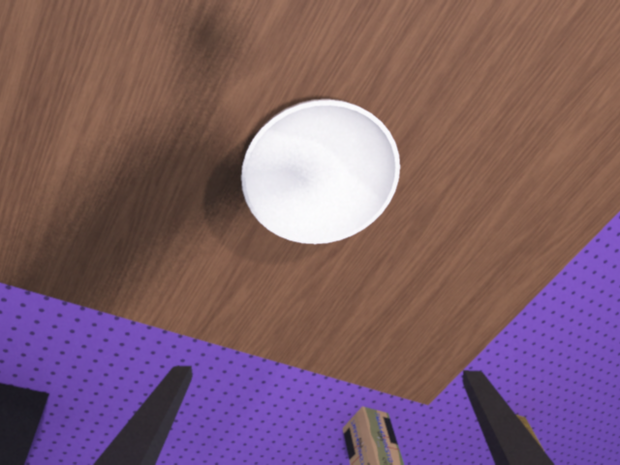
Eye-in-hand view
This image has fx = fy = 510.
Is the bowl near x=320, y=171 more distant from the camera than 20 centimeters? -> Yes
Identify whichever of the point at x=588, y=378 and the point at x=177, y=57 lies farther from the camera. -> The point at x=588, y=378
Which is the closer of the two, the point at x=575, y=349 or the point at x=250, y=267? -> The point at x=250, y=267
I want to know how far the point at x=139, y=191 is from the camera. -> Roughly 44.1 centimeters
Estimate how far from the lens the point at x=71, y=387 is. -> Roughly 167.9 centimeters
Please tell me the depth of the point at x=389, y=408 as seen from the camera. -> Roughly 198.2 centimeters
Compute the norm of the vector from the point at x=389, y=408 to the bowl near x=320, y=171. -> Roughly 173.1 centimeters
